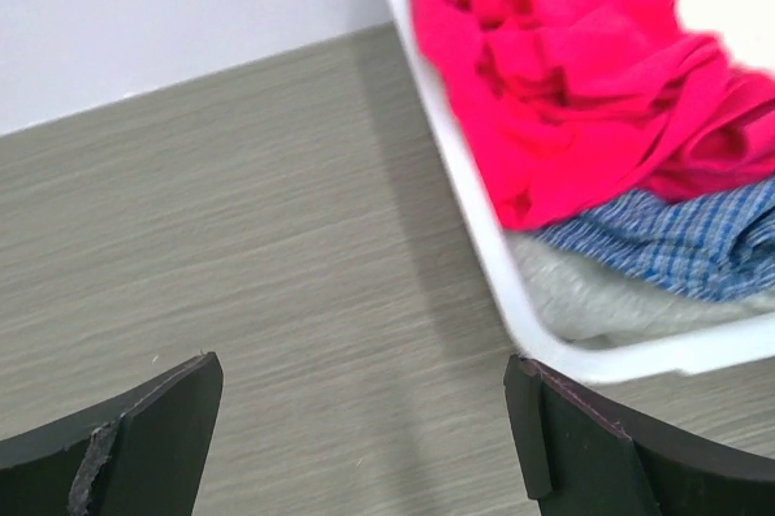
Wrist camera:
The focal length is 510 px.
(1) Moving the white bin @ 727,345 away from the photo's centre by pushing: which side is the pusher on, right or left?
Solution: Left
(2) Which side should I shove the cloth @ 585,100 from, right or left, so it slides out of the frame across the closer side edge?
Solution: Left
